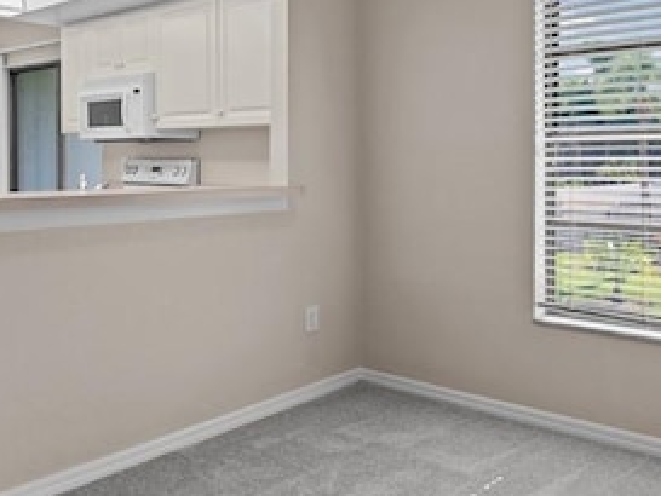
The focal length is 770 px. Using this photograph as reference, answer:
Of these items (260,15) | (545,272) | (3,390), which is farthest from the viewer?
(260,15)

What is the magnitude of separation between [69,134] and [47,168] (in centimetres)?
60

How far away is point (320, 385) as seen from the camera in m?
3.92

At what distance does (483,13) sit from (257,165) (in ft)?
5.29

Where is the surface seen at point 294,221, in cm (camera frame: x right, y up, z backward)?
(-16, 14, -373)

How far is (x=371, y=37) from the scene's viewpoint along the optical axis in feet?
12.7

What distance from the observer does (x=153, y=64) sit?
4644mm

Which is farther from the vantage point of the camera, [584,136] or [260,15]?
[260,15]

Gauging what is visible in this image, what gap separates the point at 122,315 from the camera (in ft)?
10.2

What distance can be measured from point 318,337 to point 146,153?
193cm

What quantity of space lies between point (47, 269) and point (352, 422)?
57.3 inches

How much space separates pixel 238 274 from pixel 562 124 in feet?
5.16

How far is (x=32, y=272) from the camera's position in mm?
2827

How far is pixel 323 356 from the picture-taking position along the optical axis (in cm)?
394

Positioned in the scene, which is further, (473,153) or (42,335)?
(473,153)

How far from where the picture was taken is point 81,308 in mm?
2977

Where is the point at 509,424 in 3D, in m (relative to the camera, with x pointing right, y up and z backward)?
(0.80, -0.78, -3.42)

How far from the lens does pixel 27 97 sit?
6.12 metres

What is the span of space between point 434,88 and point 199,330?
155cm

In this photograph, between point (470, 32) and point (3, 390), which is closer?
point (3, 390)

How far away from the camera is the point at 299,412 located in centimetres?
368

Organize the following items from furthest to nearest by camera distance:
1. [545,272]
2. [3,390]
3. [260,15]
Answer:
[260,15]
[545,272]
[3,390]

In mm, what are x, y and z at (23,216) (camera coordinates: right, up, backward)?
(-1034, 118, -2769)
